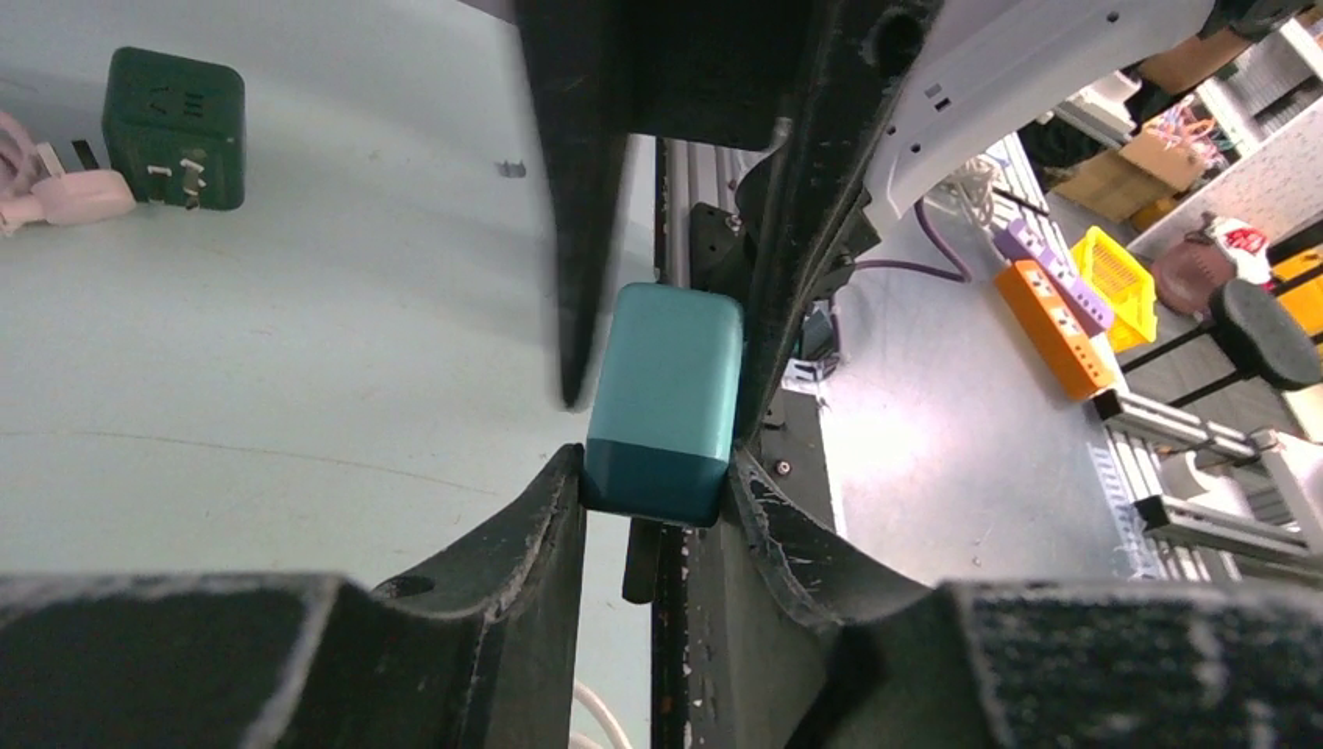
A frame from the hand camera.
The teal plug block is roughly 1.0 in across.
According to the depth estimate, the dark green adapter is 13.0 in from the camera.
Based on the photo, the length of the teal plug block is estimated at 1.7 in.
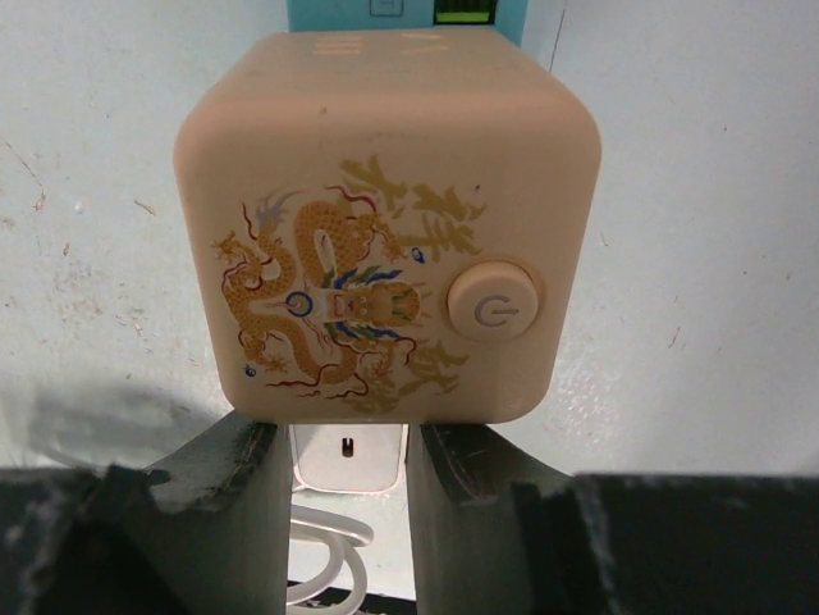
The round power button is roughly 0.5 in across.
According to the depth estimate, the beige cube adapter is 2.7 in from the camera.
